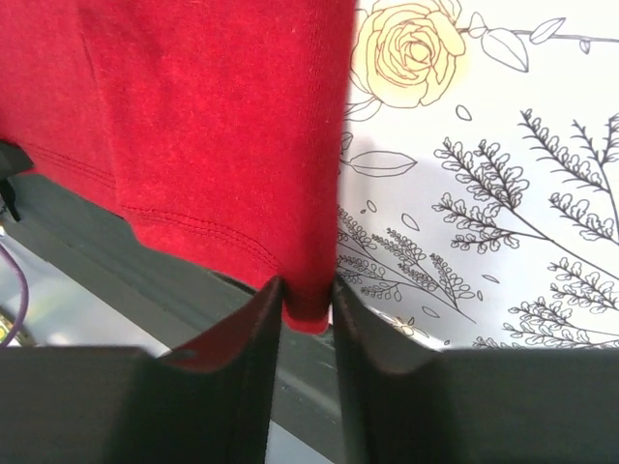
What is the depth value of pixel (62,291)? Roughly is fine. around 15 inches
What depth does the camera see pixel (329,445) at? Roughly is fine. around 9 inches
depth from camera for pixel (189,144)
Roughly is fine. around 6 inches
Is pixel (143,281) farther from the camera than pixel (177,269), or is it the other way around? pixel (143,281)
Is pixel (575,252) more in the foreground than pixel (150,438)? no
distance from pixel (143,281) to pixel (189,144)? Roughly is fine. around 6 inches
